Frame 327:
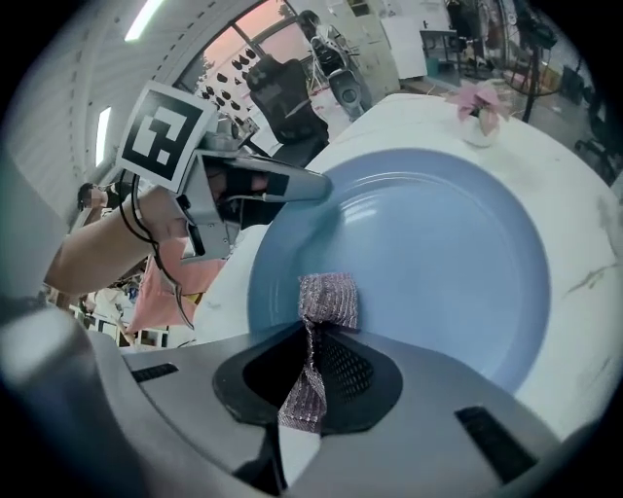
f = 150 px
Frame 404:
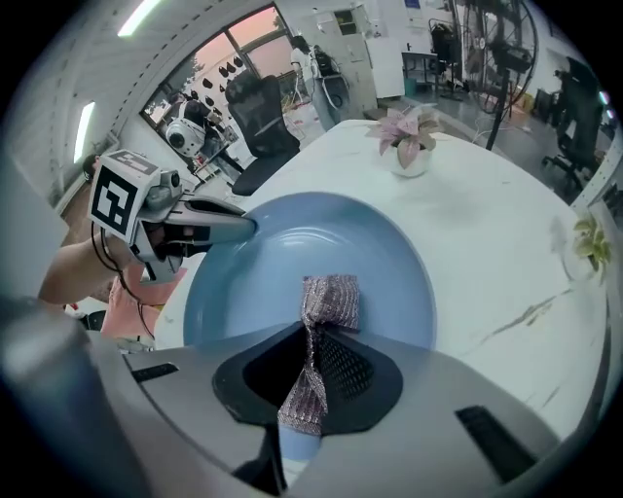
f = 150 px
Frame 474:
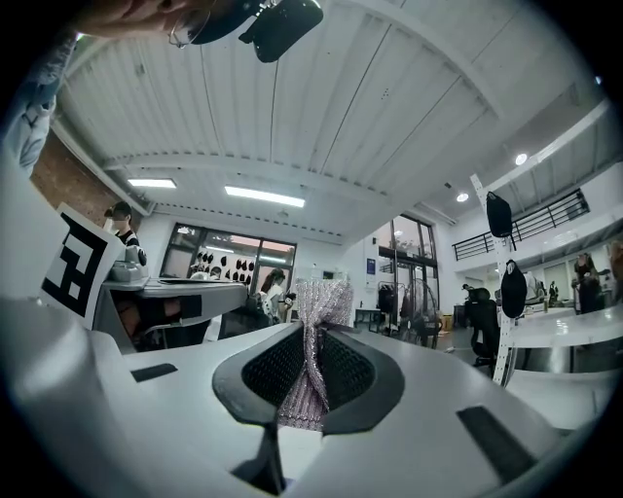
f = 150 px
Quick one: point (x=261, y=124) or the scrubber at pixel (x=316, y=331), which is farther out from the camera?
point (x=261, y=124)

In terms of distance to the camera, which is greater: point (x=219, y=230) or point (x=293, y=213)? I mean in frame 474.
point (x=219, y=230)

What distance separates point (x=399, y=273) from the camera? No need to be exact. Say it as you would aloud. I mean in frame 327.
eleven centimetres

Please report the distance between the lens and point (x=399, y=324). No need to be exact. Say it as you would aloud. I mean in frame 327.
ten centimetres

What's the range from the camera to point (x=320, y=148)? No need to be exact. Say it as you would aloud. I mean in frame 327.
eighty-eight centimetres

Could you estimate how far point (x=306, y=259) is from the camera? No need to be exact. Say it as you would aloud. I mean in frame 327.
sixteen centimetres

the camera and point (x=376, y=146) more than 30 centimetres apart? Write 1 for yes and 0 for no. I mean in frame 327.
0

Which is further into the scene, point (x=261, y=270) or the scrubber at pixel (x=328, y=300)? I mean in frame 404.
point (x=261, y=270)

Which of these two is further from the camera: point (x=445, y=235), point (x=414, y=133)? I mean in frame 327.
point (x=414, y=133)

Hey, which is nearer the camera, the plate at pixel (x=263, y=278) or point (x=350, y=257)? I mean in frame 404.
point (x=350, y=257)

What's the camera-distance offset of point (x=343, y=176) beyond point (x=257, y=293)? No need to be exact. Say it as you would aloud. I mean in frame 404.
four centimetres

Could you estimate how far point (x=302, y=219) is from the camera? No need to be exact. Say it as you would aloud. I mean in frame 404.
eighteen centimetres

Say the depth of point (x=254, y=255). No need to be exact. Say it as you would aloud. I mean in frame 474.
three hundred sixty-three centimetres

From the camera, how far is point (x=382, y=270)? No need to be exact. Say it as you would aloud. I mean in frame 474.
four hundred five centimetres

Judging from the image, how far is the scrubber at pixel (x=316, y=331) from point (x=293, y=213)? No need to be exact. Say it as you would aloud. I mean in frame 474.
three hundred nineteen centimetres

